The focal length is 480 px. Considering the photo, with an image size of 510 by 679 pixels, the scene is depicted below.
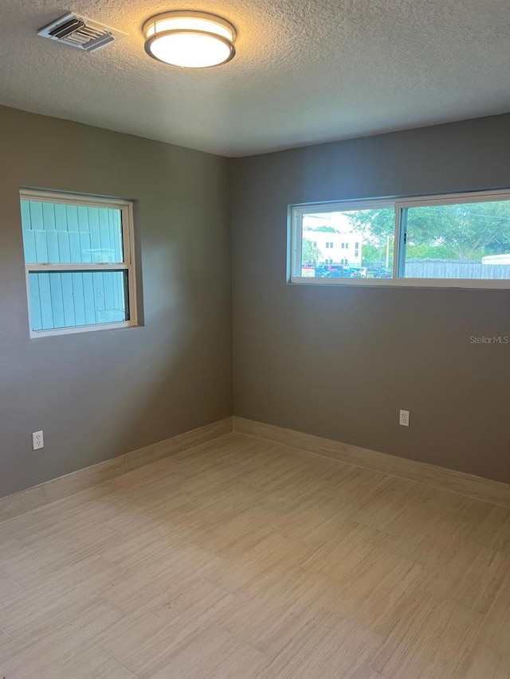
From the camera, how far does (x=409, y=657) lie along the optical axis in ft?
6.33

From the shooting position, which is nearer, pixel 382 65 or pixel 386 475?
pixel 382 65

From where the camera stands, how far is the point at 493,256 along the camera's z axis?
3.07 metres

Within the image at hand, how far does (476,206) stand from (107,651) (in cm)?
318

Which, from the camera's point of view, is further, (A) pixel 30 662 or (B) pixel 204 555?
(B) pixel 204 555

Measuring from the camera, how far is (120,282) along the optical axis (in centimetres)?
364

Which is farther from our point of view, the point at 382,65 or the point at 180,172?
the point at 180,172

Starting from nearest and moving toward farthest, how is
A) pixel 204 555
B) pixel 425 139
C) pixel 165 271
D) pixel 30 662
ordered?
1. pixel 30 662
2. pixel 204 555
3. pixel 425 139
4. pixel 165 271

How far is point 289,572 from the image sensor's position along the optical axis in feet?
8.10

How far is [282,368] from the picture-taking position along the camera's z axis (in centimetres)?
420

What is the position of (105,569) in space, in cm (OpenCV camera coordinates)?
(-77, 119, 249)

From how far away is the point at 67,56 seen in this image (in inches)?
80.8

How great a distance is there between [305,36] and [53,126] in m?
1.84

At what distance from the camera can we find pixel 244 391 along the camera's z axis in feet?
14.7

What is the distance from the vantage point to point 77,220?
332cm

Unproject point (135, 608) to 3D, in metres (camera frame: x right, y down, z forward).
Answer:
(-0.55, 1.24, 2.21)

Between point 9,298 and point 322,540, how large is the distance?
7.68 ft

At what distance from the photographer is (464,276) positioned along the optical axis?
3.20 meters

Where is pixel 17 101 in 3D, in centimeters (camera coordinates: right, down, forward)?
(-133, -133, 268)

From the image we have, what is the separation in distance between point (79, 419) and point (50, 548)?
2.96ft

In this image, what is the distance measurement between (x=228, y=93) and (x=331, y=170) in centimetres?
137

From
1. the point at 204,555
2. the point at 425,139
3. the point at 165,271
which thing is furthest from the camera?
the point at 165,271

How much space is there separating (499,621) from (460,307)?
1.83 meters
